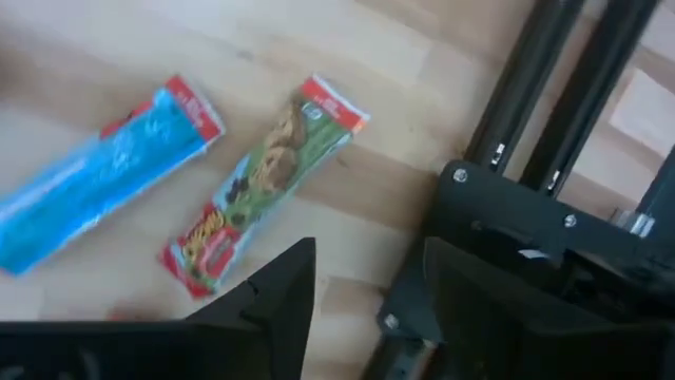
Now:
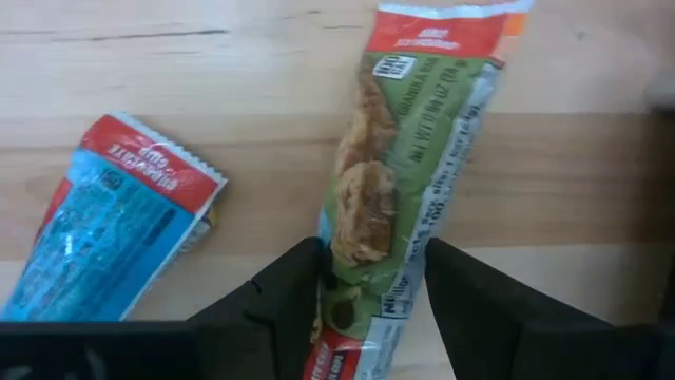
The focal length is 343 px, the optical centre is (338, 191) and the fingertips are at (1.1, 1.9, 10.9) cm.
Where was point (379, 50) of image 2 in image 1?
[306, 97]
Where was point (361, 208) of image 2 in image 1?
[275, 167]
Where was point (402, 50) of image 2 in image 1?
[316, 104]
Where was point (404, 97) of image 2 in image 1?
[313, 129]
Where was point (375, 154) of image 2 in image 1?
[292, 146]
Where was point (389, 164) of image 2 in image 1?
[297, 153]
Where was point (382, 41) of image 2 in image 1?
[308, 94]
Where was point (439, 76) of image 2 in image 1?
[330, 128]
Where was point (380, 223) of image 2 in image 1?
[281, 177]
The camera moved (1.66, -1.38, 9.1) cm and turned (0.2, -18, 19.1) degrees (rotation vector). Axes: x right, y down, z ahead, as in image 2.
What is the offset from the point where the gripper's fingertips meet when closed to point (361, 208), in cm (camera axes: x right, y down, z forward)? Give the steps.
In image 1: (275, 167)
Lens distortion: small
Corrected for the turn = (275, 167) rotated by (-0.2, 18, -19.1) degrees = (378, 172)
Disparity in y = 172 - 208 = -36 px
Pixels from centre = 172 - 191 = -19 px
Depth = (focal length * move down - pixels from centre * move ahead) / disparity = (343 * (-1.38) - (-19) * 9.1) / (-36) = (-473.34 - (-172.9)) / (-36) = -300.44 / (-36) = 8.3 cm
Right of the camera = (x - centre x) * depth / focal length = (361 - 338) * 8.3 / 343 = 0.6 cm
Down from the camera = (y - centre y) * depth / focal length = (208 - 191) * 8.3 / 343 = 0.4 cm
Offset = (right, down, depth) - fingertips = (0.6, 0.4, 8.3) - (1.1, 1.9, 10.9) = (-0.5, -1.5, -2.6) cm
Between the fingers? no
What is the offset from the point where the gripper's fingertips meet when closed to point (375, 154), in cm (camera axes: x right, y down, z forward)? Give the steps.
In image 1: (292, 146)
Lens distortion: small, but the point shifts too little to triangulate reliably
Depth by eye: about 9.1 cm
Right of the camera = (x - centre x) * depth / focal length = (375 - 338) * 9.1 / 343 = 1.0 cm
Down from the camera = (y - centre y) * depth / focal length = (154 - 191) * 9.1 / 343 = -1.0 cm
Offset = (right, down, depth) - fingertips = (1.0, -1.0, 9.1) - (1.1, 1.9, 10.9) = (-0.1, -2.9, -1.8) cm
Between the fingers? no
